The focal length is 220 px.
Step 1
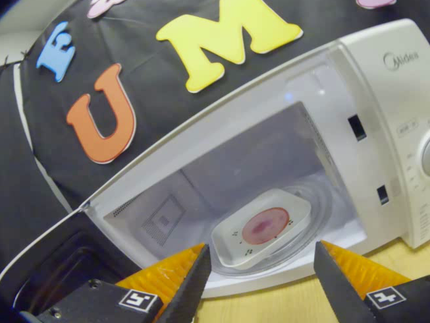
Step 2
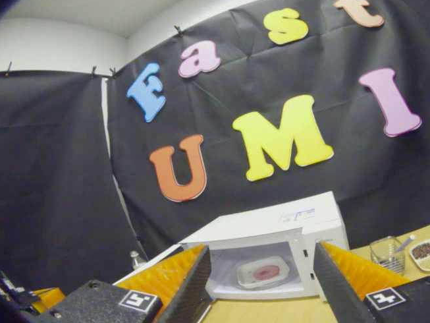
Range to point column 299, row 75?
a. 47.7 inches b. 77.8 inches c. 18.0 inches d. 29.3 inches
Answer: d
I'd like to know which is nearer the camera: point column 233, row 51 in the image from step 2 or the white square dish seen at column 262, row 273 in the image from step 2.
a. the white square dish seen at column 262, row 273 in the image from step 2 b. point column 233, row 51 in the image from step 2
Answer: a
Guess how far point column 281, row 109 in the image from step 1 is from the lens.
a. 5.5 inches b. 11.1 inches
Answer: a
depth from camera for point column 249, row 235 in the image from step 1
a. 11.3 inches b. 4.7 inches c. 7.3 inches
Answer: a
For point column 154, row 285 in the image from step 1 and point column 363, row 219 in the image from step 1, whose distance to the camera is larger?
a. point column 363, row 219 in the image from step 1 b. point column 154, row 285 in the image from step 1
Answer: a
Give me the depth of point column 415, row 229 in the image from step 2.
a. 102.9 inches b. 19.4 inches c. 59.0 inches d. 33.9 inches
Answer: b
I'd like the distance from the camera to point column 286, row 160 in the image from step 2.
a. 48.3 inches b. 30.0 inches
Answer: b
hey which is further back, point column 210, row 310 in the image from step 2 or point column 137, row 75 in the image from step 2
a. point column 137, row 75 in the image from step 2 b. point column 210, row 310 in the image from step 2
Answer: a
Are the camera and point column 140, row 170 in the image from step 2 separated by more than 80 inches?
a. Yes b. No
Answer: b
